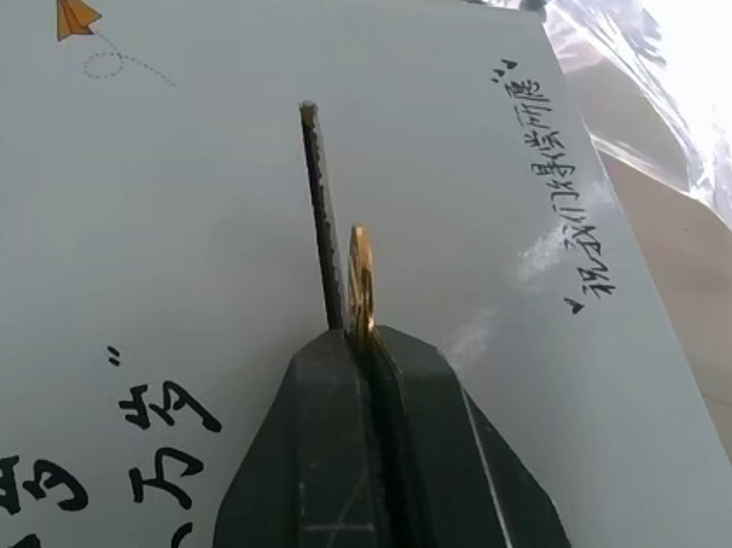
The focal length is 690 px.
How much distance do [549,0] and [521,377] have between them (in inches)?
10.46

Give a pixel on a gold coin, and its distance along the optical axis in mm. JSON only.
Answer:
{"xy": [362, 282], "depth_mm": 101}

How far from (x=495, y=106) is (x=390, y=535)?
0.338 ft

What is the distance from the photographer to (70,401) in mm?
86

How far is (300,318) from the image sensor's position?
10.2 cm

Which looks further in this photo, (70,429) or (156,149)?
(156,149)

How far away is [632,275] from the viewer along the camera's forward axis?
130 mm

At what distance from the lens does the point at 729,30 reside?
0.411 meters

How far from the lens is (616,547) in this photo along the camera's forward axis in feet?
0.317

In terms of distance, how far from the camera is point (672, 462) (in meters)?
0.108

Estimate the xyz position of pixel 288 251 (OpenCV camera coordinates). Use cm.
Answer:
(-1.3, -0.4, 11.0)

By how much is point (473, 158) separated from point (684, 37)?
1.025 feet

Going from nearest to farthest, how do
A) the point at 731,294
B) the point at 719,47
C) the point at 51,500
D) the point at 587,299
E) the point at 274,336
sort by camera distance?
the point at 51,500
the point at 274,336
the point at 587,299
the point at 731,294
the point at 719,47

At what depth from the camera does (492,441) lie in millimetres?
72

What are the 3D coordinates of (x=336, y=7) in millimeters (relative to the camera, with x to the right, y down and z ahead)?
(-7, -58, 152)

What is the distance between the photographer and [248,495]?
0.073 meters

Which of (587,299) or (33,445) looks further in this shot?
(587,299)
